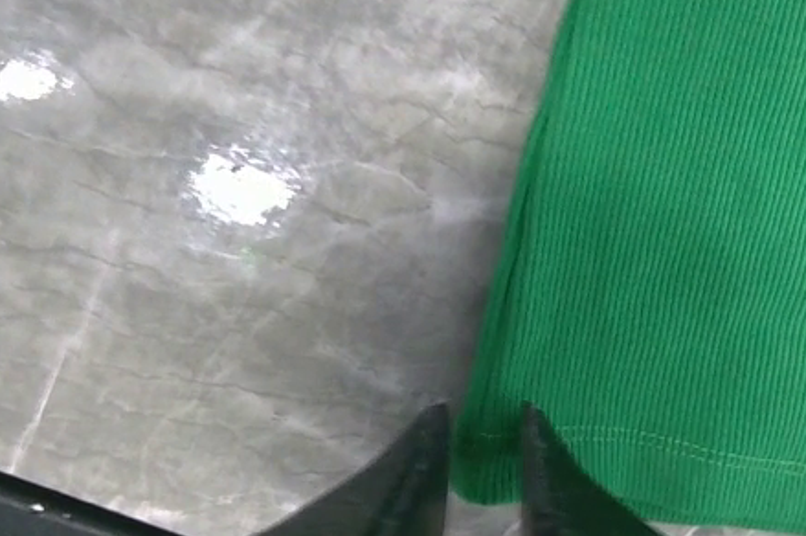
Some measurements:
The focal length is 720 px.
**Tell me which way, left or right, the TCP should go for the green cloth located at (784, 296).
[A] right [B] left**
A

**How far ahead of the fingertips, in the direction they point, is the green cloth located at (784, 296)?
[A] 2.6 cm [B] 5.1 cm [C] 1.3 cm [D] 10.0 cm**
A

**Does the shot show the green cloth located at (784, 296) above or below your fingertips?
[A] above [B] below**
A

